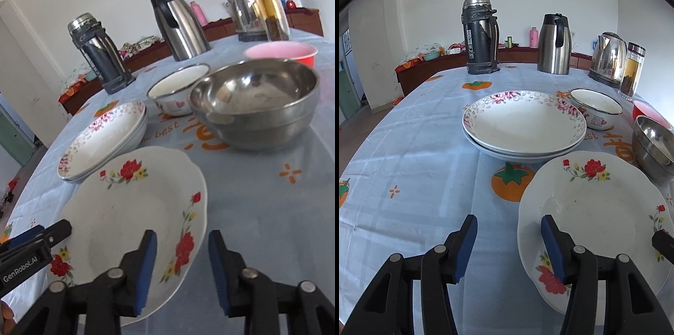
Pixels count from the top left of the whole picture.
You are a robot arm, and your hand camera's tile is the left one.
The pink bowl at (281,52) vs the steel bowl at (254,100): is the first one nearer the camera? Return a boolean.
false

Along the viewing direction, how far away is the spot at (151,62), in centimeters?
215.4 centimeters

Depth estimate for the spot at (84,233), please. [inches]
7.8 inches

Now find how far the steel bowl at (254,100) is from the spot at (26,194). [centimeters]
56.9 centimeters

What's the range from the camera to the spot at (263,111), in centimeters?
11.8 centimeters

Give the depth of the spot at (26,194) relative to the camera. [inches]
17.6 inches

